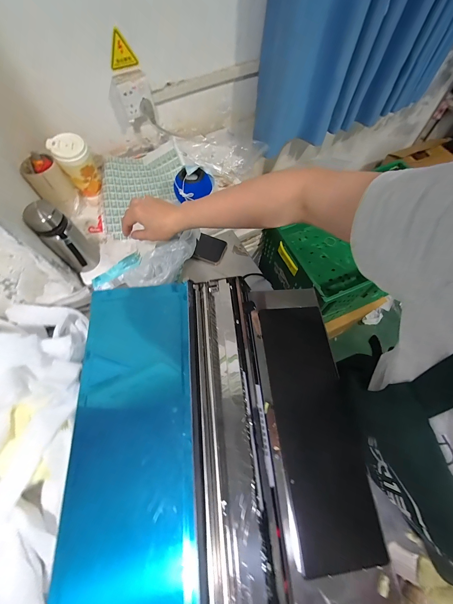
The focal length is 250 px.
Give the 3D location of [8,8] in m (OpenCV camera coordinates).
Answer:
(-0.445, -0.598, 0.510)

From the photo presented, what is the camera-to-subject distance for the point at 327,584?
0.327 metres

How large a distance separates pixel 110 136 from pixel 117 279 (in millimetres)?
480

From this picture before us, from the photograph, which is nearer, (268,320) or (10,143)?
(268,320)

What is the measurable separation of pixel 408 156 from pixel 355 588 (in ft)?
5.884

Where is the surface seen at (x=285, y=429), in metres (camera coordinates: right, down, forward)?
(0.106, 0.230, 0.451)

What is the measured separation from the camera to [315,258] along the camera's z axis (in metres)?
0.992

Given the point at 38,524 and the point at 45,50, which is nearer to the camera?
the point at 38,524

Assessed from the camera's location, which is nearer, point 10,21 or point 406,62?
point 10,21

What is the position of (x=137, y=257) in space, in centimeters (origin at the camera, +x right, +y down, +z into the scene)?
(-22.0, -10.9, 61.7)

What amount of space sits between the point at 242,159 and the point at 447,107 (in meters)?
1.452

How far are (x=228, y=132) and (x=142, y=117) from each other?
0.333 m

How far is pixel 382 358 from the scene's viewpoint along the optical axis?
1.385 feet

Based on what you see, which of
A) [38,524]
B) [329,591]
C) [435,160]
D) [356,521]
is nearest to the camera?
[329,591]

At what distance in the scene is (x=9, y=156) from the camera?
0.700 meters

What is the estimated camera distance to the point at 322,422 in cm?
44.7

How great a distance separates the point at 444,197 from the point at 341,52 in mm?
691

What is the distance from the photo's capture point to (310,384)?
47.4cm

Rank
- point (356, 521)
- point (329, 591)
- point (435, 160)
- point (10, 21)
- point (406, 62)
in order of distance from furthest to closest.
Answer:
point (435, 160), point (406, 62), point (10, 21), point (356, 521), point (329, 591)

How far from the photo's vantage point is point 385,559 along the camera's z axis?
346mm

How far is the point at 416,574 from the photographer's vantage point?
406mm

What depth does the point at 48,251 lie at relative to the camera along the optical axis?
0.556 metres

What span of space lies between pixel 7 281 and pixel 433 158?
198.4cm
